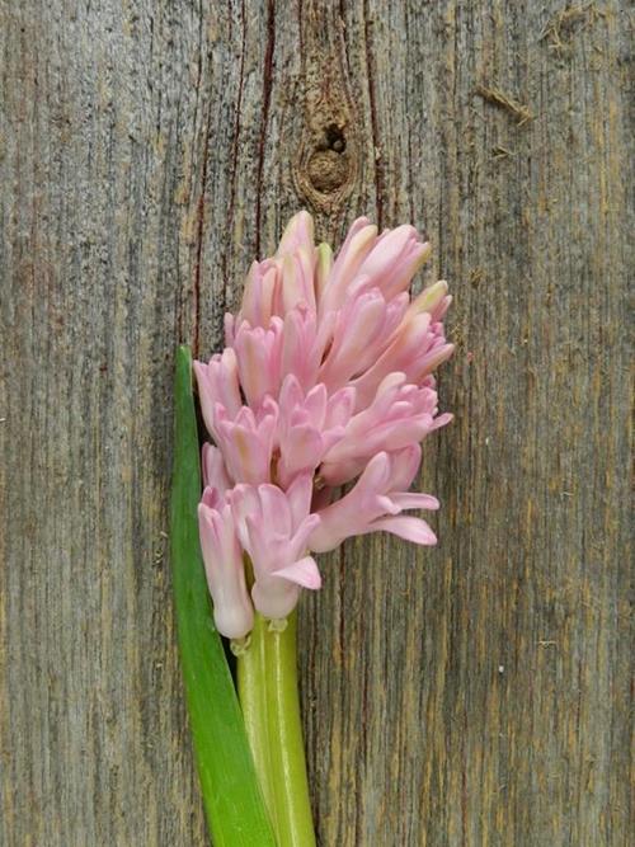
How far into the scene is pixel (634, 166), counting from the camera? -> 506 millimetres
Work out how far the pink petal at (407, 528) is from the camera's viewpoint. -> 450 millimetres
How much distance separates the camera from the hyacinth flower cluster? -> 447 millimetres
So how far is the pink petal at (407, 528) from pixel (102, 310)? -> 125 millimetres
